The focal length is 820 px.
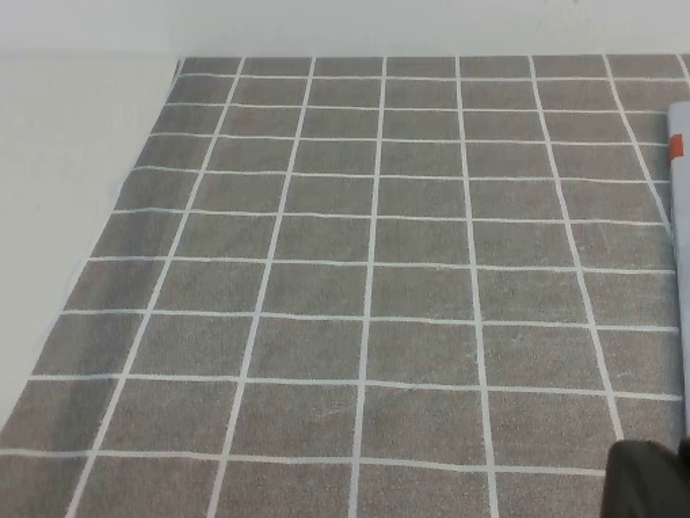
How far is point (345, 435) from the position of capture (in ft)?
1.066

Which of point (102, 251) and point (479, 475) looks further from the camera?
point (102, 251)

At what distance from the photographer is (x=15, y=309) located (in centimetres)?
39.1

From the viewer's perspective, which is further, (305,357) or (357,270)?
(357,270)

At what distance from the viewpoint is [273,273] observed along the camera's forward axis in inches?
16.13

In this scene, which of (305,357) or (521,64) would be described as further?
(521,64)

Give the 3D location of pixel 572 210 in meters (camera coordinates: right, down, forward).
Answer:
(0.124, -0.026, 0.449)

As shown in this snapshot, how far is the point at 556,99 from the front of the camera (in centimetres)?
55.5

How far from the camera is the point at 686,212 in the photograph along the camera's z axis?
1.455ft

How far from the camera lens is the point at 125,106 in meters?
0.556

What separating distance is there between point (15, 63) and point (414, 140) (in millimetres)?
310

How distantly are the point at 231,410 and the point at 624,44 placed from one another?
1.404ft

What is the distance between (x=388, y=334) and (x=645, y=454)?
0.885ft

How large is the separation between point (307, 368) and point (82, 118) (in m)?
0.280

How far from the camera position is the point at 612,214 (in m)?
0.446

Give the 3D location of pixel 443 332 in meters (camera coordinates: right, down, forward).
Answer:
(0.045, 0.034, 0.373)

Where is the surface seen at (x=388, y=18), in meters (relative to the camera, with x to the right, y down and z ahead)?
(0.031, -0.173, 0.601)

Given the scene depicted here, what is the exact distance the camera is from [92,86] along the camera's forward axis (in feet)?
1.908

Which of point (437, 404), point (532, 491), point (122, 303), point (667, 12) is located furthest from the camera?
point (667, 12)

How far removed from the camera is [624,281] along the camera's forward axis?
0.400 metres

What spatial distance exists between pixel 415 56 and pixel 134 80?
0.670ft

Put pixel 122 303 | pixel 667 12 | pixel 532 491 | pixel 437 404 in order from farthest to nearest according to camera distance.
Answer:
pixel 667 12 → pixel 122 303 → pixel 437 404 → pixel 532 491

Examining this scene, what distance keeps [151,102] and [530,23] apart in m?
0.275
